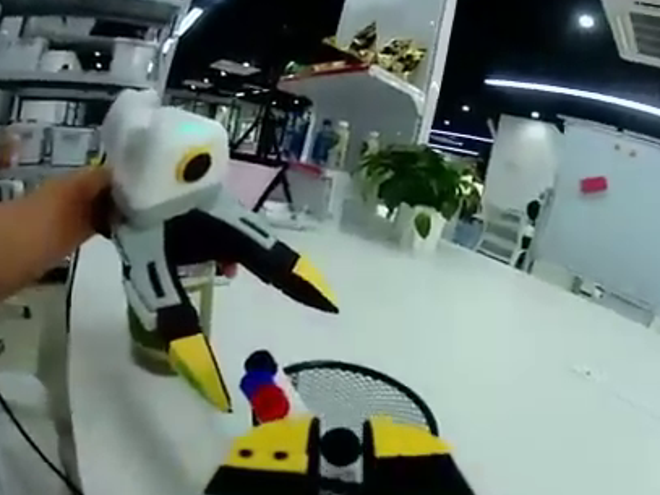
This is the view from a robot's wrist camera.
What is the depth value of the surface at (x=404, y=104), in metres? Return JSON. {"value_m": 1.198}
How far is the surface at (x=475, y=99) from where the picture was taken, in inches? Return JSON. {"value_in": 185.4}
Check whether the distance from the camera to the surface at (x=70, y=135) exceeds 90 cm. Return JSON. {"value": true}
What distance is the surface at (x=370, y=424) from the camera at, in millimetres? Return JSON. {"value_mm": 104}
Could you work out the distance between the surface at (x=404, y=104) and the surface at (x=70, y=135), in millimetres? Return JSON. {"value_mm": 1980}
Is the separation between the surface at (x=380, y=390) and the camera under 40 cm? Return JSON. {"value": true}
